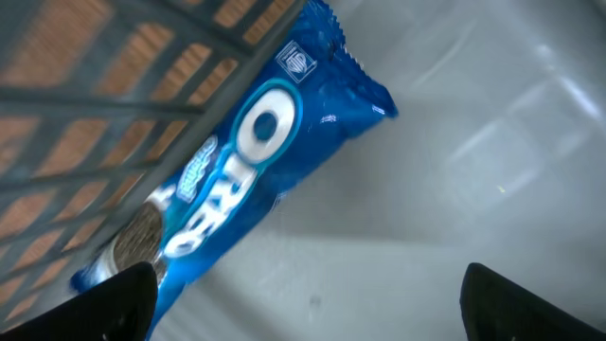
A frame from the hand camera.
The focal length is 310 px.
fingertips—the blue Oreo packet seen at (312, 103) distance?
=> The blue Oreo packet seen at (312, 103) is 68 millimetres away.
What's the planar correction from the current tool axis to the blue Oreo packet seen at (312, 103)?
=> The in-plane displacement from the gripper axis to the blue Oreo packet seen at (312, 103) amounts to 4 millimetres right and 42 millimetres up.
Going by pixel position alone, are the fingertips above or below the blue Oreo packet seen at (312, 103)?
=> The fingertips appear below the blue Oreo packet seen at (312, 103) in the frame.
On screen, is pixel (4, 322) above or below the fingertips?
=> Pixel (4, 322) appears below the fingertips in the picture.
